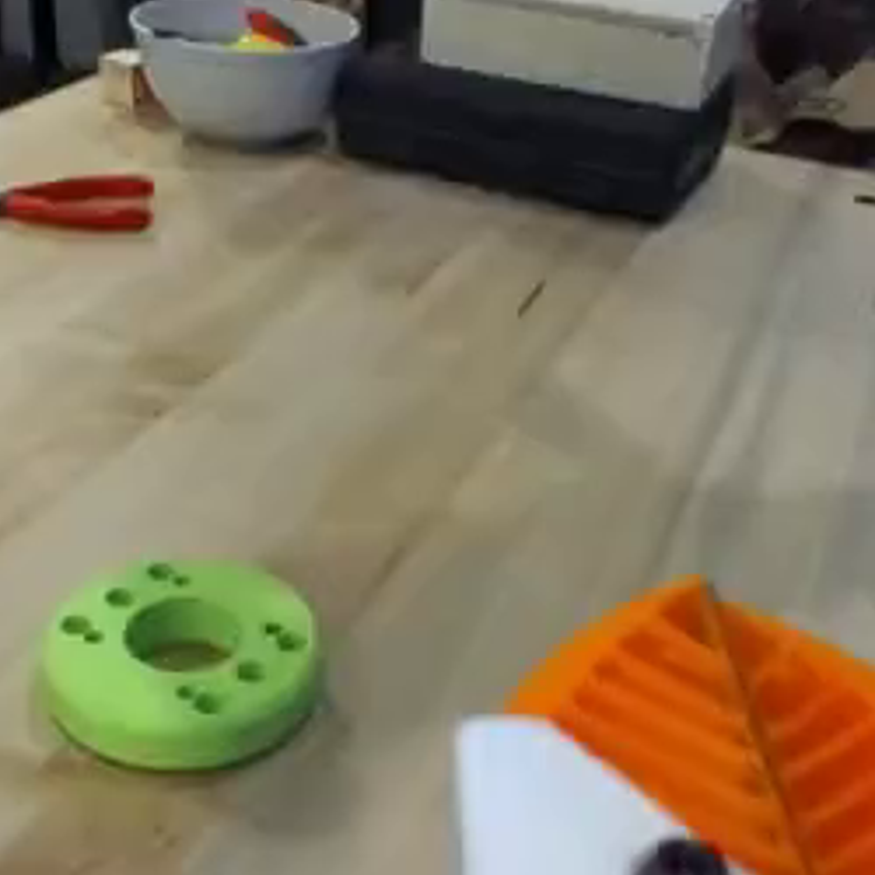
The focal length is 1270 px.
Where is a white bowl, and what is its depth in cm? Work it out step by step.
Position in the image: (239, 61)
Opposite edges: (142, 63), (338, 73)
Apparent size = √((338 − 142)² + (73 − 63)²) = 196 px
True size ≈ 12.6 cm
Depth = focal length × true size / apparent size = 1270 × 12.6 / 196 = 81.6 cm
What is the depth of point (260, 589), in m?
0.430
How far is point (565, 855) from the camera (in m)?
0.114
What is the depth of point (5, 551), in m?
0.474
